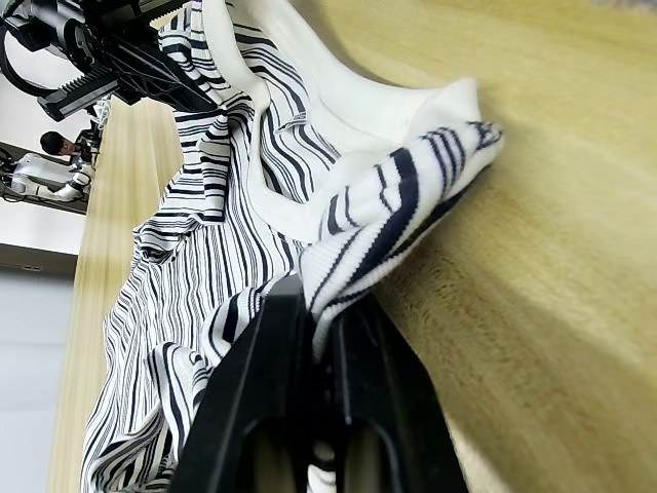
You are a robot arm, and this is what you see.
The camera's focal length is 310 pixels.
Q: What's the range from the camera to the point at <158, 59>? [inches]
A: roughly 7.1 in
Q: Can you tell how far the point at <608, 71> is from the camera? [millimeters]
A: roughly 62 mm
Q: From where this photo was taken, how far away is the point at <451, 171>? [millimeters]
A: roughly 65 mm
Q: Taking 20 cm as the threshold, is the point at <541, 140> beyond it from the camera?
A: no
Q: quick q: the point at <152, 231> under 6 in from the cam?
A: no
